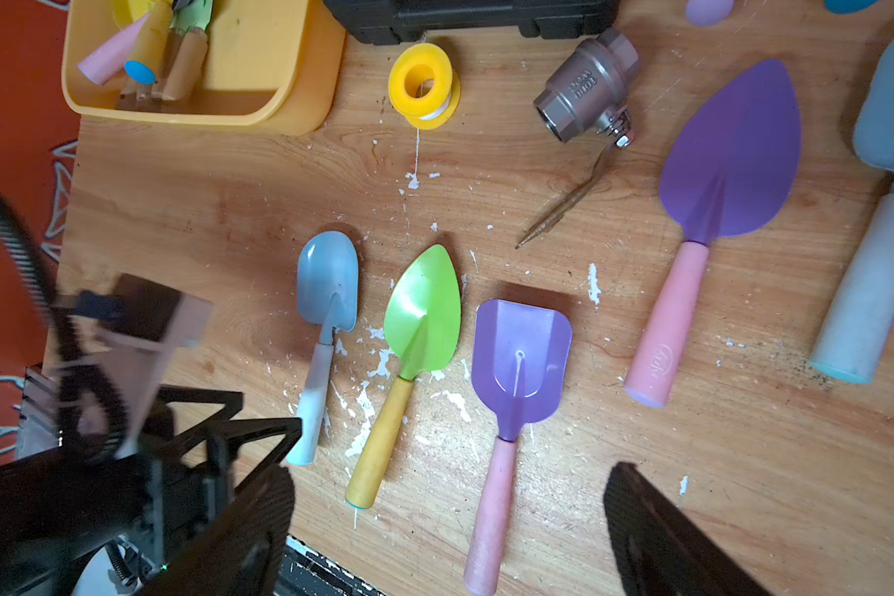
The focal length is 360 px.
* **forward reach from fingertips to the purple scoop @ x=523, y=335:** 17 centimetres.
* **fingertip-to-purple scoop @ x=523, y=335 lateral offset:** 5 centimetres to the right.
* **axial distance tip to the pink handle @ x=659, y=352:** 12 centimetres.
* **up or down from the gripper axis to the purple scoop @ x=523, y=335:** Down.
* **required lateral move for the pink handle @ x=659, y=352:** Right.
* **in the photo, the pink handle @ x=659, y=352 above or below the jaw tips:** Above.
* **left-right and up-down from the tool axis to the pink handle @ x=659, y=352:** 13 centimetres to the right, then 5 centimetres down.
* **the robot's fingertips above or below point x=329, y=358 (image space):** Below.
